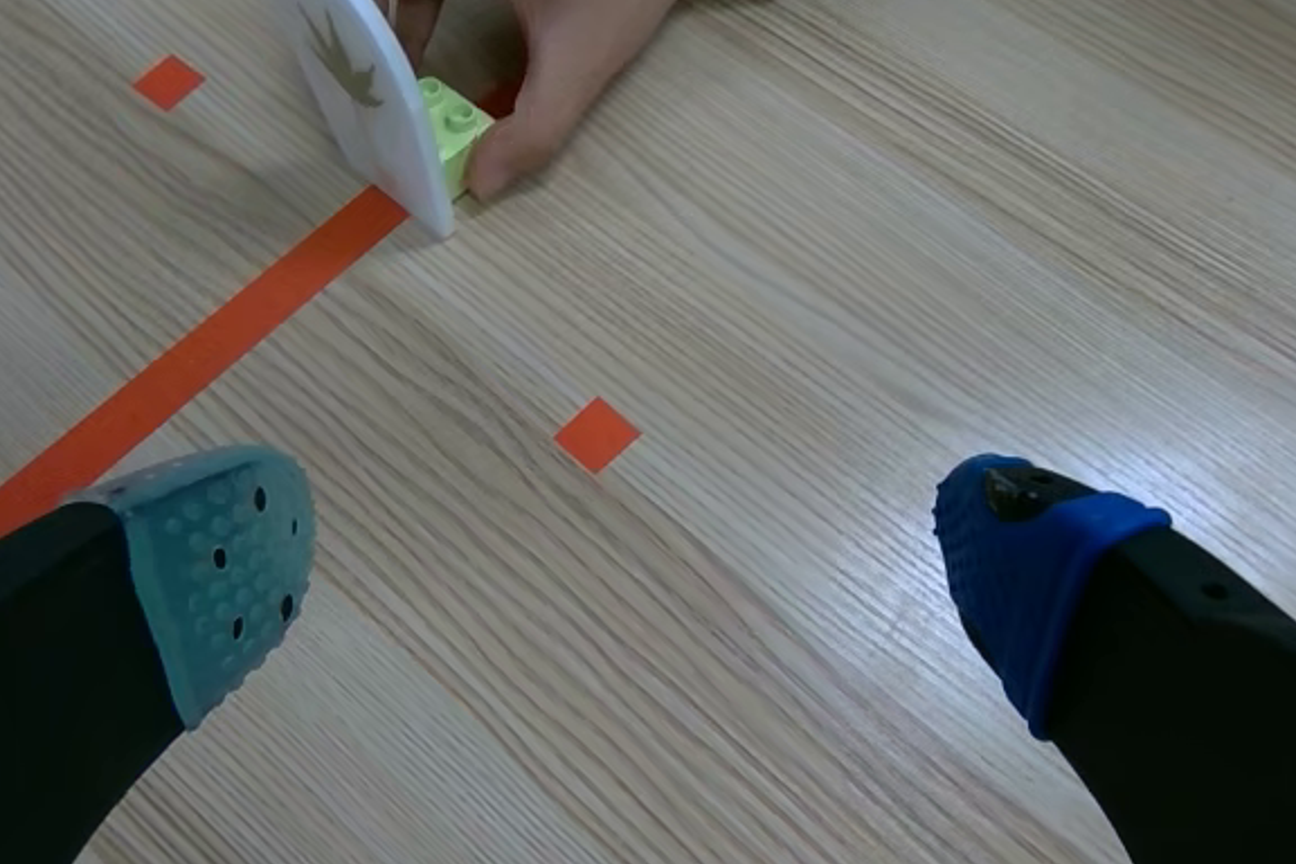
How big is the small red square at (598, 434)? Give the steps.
Physical span ≈ 1.9 cm
Endpoints: (575, 457), (618, 415)
Span in the image = √((618 - 575)² + (457 - 415)²) = 60 px
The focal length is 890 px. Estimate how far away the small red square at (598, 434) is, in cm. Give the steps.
Depth = focal length × physical span / span in the image = 890 × 1.9 / 60 = 28.2 cm
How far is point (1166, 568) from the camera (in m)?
0.083
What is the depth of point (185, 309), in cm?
29.3
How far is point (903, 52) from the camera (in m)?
0.347
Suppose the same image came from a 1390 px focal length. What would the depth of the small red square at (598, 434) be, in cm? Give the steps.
Depth = focal length × physical span / span in the image = 1390 × 1.9 / 60 = 44.0 cm
